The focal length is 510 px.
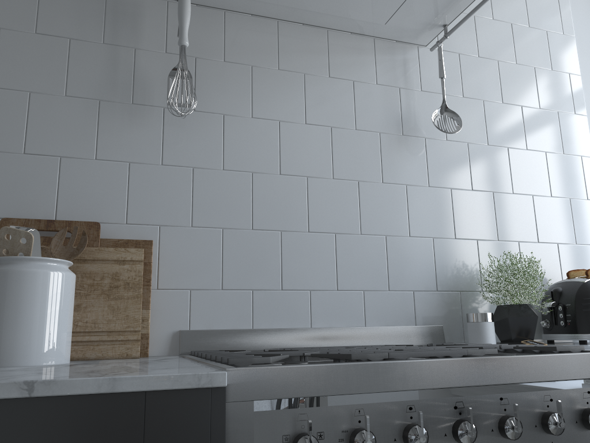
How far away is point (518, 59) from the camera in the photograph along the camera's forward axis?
6.20ft

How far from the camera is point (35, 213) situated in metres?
1.25

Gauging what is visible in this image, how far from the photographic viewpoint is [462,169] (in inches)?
67.0

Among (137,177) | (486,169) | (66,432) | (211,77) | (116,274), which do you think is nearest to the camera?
(66,432)

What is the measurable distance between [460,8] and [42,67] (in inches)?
47.5

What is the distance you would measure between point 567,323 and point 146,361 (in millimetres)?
1202

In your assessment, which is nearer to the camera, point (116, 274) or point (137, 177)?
point (116, 274)

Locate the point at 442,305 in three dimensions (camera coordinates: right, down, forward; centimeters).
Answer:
(45, 26, 157)

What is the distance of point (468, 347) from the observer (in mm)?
1105

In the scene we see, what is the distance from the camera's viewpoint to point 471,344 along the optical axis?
4.42 feet

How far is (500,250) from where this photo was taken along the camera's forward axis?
1683 millimetres

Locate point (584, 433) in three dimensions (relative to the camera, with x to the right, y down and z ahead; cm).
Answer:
(51, 38, 91)

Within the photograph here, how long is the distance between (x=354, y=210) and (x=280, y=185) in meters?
0.24

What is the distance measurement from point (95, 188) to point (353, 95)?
83cm

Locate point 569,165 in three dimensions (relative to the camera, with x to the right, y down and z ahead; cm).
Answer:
(100, -20, 186)

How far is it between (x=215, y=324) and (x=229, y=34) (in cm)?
85

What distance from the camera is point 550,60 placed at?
1.95 metres

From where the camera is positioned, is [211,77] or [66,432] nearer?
[66,432]

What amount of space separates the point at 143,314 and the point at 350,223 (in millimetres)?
639

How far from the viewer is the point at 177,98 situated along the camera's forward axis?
136 cm

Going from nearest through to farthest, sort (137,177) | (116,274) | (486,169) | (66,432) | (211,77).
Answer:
(66,432) < (116,274) < (137,177) < (211,77) < (486,169)

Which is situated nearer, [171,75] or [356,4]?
[171,75]

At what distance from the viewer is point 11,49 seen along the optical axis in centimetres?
132
